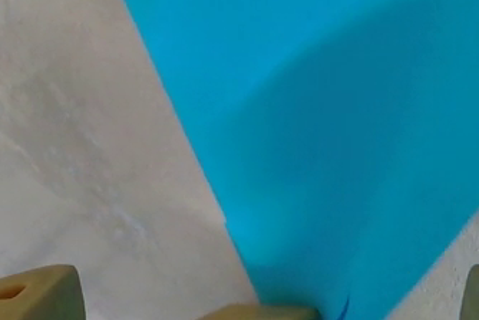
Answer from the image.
> Fingertips: closer than 7.3 cm to the paper at <363, 15>?
[A] No [B] Yes
[B]
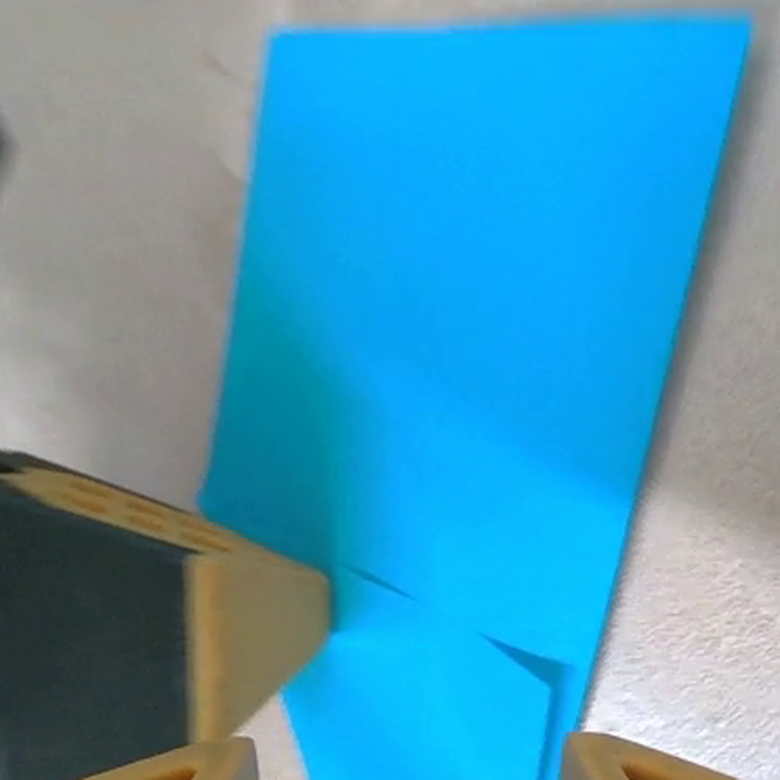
> Fingertips: closer than 5 cm to the blue sheet at <478, 207>?
[A] No [B] Yes
[A]
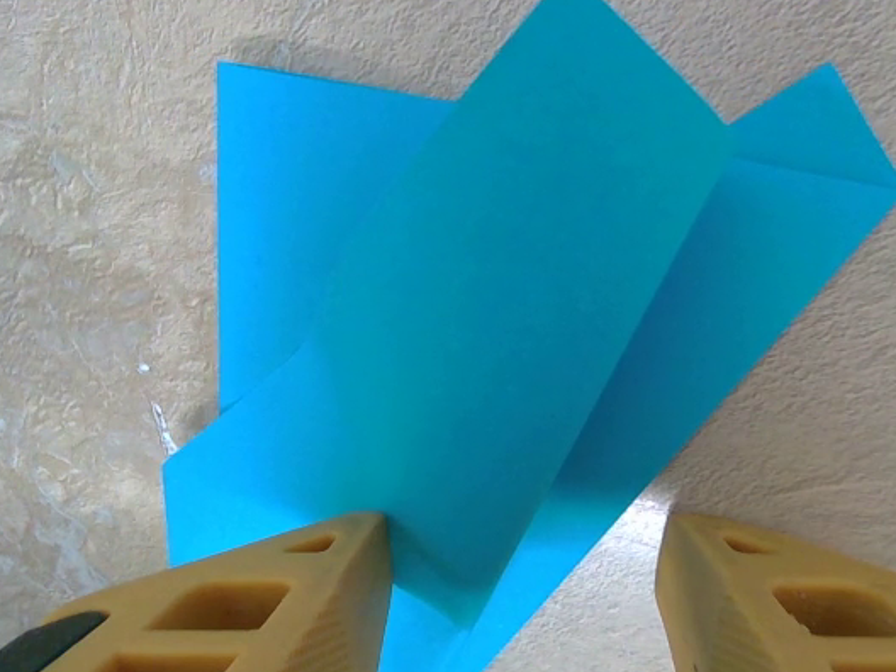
> Fingertips: closer than 2 cm to the paper at <316, 151>?
[A] Yes [B] No
[B]
